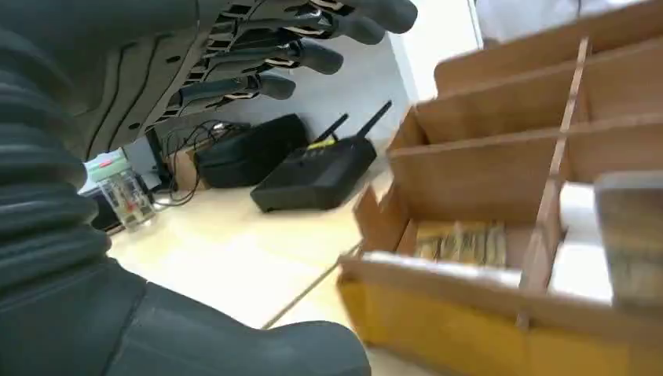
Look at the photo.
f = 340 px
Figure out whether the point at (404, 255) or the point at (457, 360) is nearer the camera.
point at (457, 360)

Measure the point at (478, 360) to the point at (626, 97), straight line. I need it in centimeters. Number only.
15.2

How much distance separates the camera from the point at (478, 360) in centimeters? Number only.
14.6

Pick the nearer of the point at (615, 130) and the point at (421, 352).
point at (615, 130)

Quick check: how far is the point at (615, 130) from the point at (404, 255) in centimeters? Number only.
12.6

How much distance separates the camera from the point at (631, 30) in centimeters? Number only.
18.1

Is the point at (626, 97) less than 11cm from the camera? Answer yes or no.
No.

